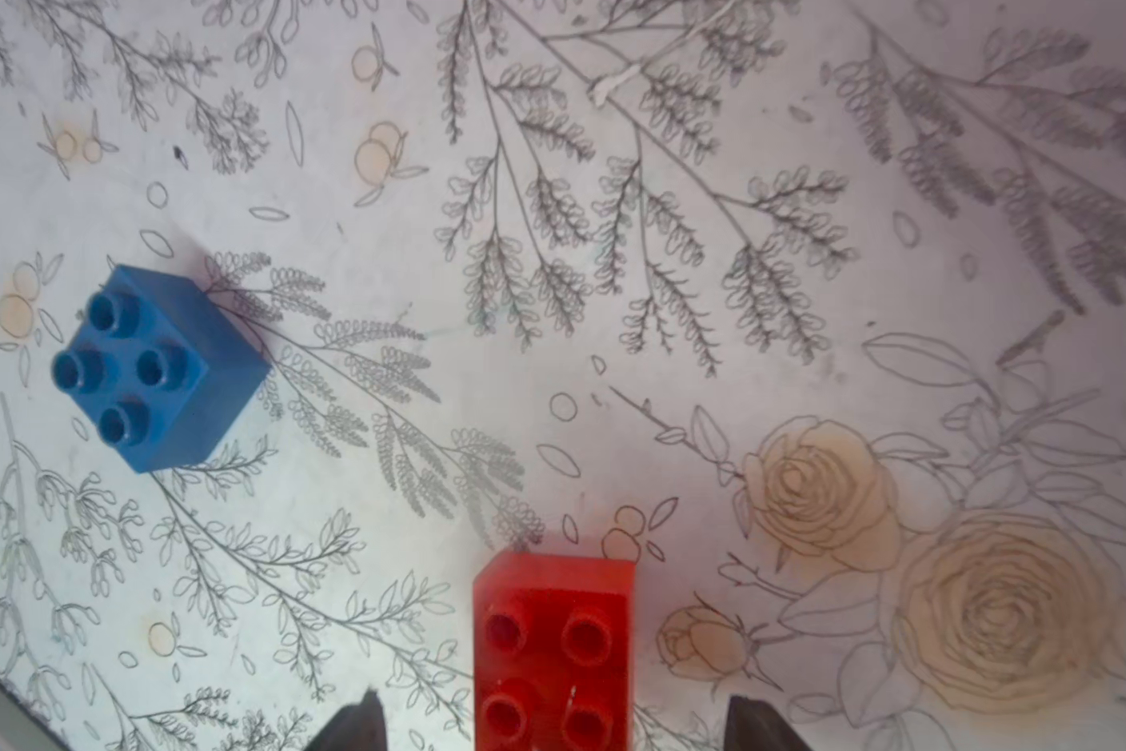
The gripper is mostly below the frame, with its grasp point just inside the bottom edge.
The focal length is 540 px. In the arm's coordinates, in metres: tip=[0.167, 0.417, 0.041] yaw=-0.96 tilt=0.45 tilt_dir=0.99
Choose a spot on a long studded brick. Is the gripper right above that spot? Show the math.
Long studded brick: at (553, 736)
Going straight down, the gripper lands at: (583, 725)
Error right in the picture ≈ -0.006 m
Error up in the picture ≈ -0.005 m
Picture right, in the arm's axes = (cos(yaw), sin(yaw)) = (cos(-0.96), sin(-0.96)) = (0.574, -0.819)
Picture up, in the arm's axes = (-sin(yaw), cos(yaw)) = (0.819, 0.574)
Move = error right × picture right + error up × picture up = -0.006 × (0.574, -0.819) + (-0.005) × (0.819, 0.574) = (-0.008, 0.002) m
Goal = tip + move = (0.167, 0.417) + (-0.008, 0.002) = (0.159, 0.419) m
Length of the move = √((-0.008)² + 0.002²) = 0.008 m
Lined up (within 0.02 m)? 0.008 < 0.02, so yes
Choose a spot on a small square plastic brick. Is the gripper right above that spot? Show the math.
Small square plastic brick: at (157, 368)
Going straight down, the gripper lands at: (583, 725)
Error right in the picture ≈ -0.096 m
Error up in the picture ≈ 0.062 m
Picture right, in the arm's axes = (cos(yaw), sin(yaw)) = (cos(-0.96), sin(-0.96)) = (0.574, -0.819)
Picture up, in the arm's axes = (-sin(yaw), cos(yaw)) = (0.819, 0.574)
Move = error right × picture right + error up × picture up = -0.096 × (0.574, -0.819) + 0.062 × (0.819, 0.574) = (-0.004, 0.114) m
Goal = tip + move = (0.167, 0.417) + (-0.004, 0.114) = (0.163, 0.531) m
Length of the move = √((-0.004)² + 0.114²) = 0.114 m
Lined up (within 0.02 m)? 0.114 ≥ 0.02, so no
